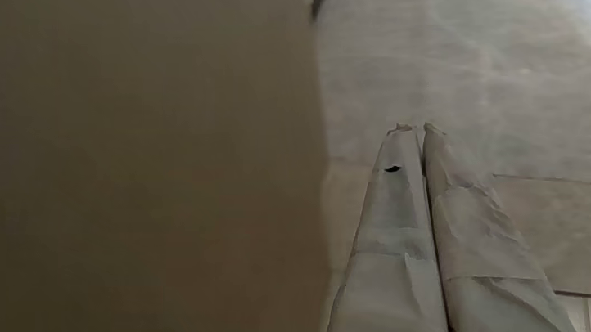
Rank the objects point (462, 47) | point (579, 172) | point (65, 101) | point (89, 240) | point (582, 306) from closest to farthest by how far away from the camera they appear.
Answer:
point (65, 101), point (89, 240), point (582, 306), point (579, 172), point (462, 47)

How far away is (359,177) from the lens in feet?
3.361

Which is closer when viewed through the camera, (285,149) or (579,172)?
(285,149)

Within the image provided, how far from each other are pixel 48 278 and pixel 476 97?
3.457 feet

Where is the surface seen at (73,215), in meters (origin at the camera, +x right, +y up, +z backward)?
(-0.100, -0.023, -0.259)

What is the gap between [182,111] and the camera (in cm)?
35.6

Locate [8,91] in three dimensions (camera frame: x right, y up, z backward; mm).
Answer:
(-107, 28, -218)

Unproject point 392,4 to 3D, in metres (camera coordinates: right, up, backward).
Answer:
(0.276, 0.456, -1.470)

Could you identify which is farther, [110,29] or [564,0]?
[564,0]

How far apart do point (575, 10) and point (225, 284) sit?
4.363 feet

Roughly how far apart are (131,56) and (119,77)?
0.016 meters

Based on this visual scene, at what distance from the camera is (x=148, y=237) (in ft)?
1.065

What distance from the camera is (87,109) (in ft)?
0.861

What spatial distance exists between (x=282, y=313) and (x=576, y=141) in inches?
28.99

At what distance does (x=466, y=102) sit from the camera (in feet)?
3.723

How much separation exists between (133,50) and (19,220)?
110 millimetres

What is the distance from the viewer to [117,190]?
29.1cm

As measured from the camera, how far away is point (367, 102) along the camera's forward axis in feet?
3.865

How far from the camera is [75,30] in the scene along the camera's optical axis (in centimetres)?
25.2

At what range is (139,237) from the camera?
315 millimetres

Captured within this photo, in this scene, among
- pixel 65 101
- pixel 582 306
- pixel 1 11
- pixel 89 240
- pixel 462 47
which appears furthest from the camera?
pixel 462 47

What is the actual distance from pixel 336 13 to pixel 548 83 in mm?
615

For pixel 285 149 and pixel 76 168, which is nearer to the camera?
pixel 76 168
